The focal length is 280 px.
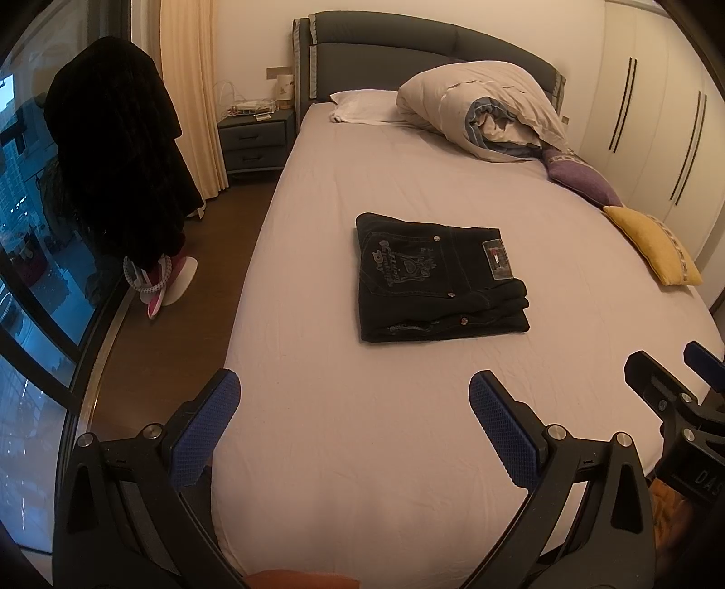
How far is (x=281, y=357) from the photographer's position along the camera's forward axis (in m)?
0.336

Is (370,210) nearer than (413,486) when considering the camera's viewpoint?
No

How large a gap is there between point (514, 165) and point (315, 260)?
0.957 meters

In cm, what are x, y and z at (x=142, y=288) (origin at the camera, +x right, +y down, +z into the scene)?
(-100.9, -4.5, 102.1)

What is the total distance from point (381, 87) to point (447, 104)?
33.31 inches

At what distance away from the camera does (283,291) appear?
412 millimetres

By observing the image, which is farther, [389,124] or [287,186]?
[389,124]

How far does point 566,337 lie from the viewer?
1.222 ft

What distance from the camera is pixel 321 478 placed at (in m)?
0.242

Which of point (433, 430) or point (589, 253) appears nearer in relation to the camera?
point (433, 430)

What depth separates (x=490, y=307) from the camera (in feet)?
1.201

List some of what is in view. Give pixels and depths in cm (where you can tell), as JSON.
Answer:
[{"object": "pants", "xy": [437, 276]}, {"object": "compact dark stack mid-bed", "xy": [408, 453], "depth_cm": 26.4}]

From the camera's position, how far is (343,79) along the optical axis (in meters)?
1.340

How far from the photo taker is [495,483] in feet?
0.772

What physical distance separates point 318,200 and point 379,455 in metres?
0.524

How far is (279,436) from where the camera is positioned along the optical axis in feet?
0.879

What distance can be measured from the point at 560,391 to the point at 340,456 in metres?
0.310

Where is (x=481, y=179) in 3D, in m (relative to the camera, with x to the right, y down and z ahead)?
(0.378, -0.370, 0.759)
